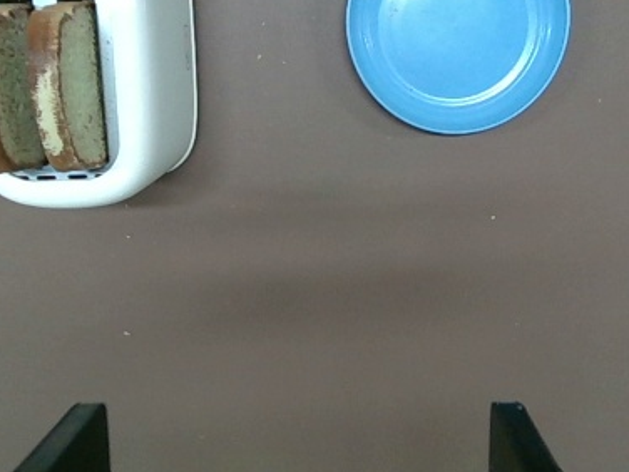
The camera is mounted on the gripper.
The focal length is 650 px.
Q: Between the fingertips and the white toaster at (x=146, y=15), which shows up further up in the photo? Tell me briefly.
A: In the photo, the white toaster at (x=146, y=15) appears further up.
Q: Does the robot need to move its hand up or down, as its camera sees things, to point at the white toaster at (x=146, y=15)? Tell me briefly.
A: Move the hand up.
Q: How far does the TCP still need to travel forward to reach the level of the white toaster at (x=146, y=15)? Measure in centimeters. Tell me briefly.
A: The white toaster at (x=146, y=15): 29.1cm.
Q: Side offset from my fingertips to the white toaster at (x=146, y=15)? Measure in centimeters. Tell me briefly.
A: That's 12.4cm to the left.
